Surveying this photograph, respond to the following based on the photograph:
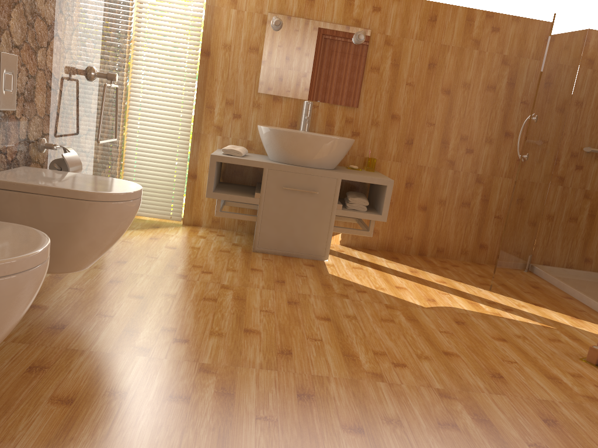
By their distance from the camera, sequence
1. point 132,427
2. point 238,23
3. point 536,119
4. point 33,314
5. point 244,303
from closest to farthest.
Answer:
point 132,427 → point 33,314 → point 244,303 → point 536,119 → point 238,23

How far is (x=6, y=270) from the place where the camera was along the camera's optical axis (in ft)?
3.33

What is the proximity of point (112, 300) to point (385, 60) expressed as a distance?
2.41 m

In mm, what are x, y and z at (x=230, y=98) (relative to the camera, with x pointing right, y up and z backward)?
(-464, 854, -3529)

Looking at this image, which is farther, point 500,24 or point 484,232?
point 484,232

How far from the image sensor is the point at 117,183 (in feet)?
6.62

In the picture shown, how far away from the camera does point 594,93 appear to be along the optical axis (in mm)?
3668

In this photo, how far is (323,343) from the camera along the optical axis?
208 cm

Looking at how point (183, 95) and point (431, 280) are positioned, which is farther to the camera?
point (183, 95)

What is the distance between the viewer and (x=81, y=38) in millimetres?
2531

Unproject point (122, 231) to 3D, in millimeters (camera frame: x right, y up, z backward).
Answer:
(-667, -30, -1962)

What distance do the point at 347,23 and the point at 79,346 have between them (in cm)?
268

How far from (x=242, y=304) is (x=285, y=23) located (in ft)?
6.63

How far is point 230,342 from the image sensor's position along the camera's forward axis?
77.4 inches

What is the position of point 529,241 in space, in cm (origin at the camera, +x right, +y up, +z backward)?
(164, -13, -368)

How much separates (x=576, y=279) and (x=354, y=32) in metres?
2.37

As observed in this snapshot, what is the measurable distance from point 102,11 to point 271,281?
1708mm

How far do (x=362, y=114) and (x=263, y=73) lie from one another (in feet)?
2.42

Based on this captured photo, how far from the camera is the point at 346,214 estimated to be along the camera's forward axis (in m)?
3.24

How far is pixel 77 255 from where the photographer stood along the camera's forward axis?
1.87 m

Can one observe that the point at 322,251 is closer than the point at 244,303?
No

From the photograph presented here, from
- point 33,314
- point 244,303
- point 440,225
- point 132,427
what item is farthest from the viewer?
point 440,225

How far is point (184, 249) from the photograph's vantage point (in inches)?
121
